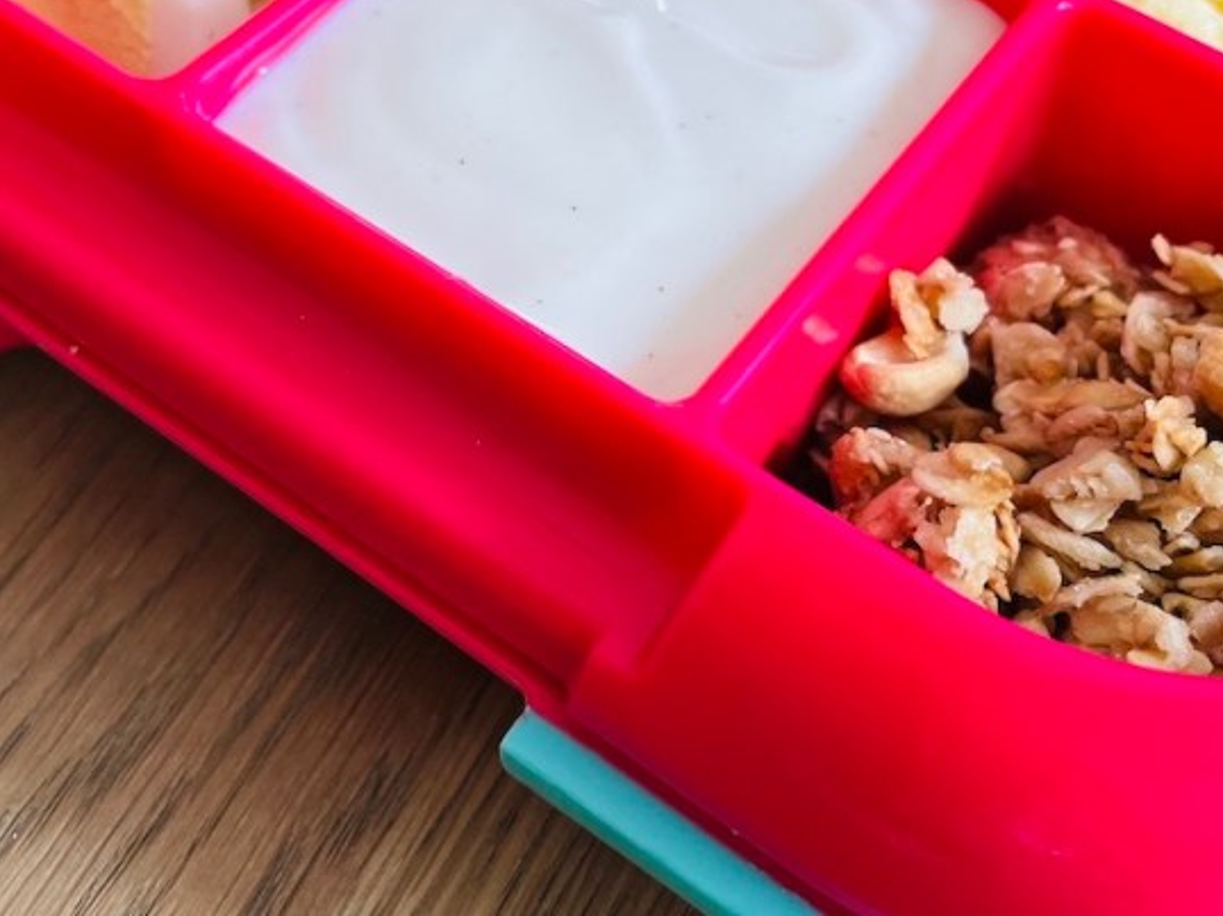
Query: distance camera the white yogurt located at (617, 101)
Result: around 264 mm
